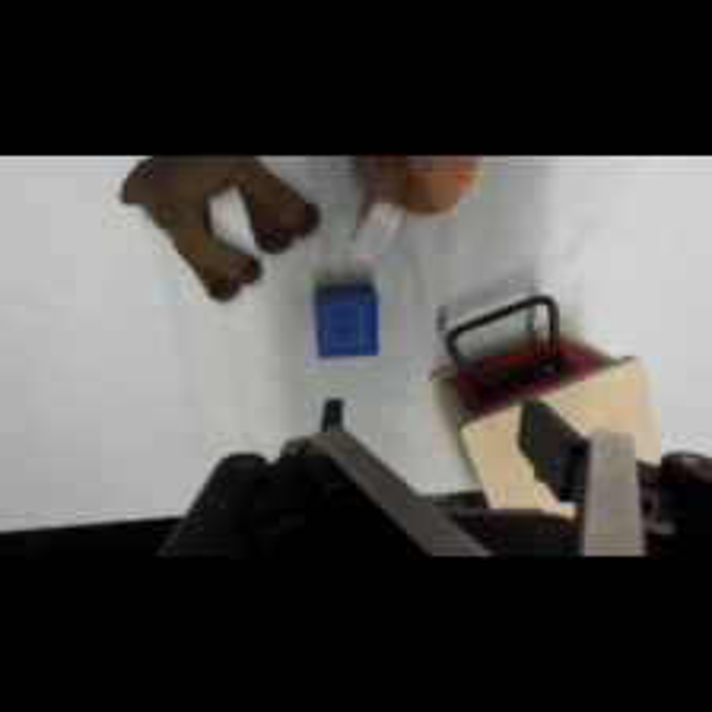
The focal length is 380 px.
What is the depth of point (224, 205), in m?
0.345
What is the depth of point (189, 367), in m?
0.401
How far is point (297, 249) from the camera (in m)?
0.364
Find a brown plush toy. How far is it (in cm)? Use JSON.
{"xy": [192, 208], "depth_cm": 30.6}
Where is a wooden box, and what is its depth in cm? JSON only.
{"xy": [615, 402], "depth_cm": 32.3}
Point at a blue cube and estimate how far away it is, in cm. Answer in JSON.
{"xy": [348, 319], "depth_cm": 34.3}
